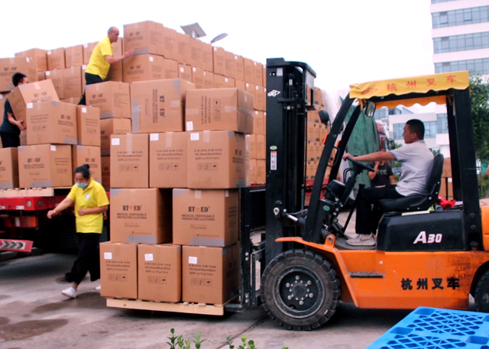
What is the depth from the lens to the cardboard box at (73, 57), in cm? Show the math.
Opposite edges: (74, 45), (74, 66)
Actual size across the view ≈ 31.8 cm
Apparent size = 66 - 45 = 21 px
Focal length ≈ 510 px
Depth = focal length · actual size / apparent size = 510 · 31.8 / 21 = 772.3 cm
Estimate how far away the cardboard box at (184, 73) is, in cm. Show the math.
Opposite edges: (178, 63), (191, 81)
Actual size across the view ≈ 35.5 cm
Apparent size = √((191 - 178)² + (81 - 63)²) = 22 px
Depth = focal length · actual size / apparent size = 510 · 35.5 / 22 = 823.0 cm
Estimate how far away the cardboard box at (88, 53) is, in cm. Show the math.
Opposite edges: (96, 41), (85, 64)
Actual size across the view ≈ 39.7 cm
Apparent size = √((96 - 85)² + (64 - 41)²) = 25 px
Depth = focal length · actual size / apparent size = 510 · 39.7 / 25 = 809.9 cm
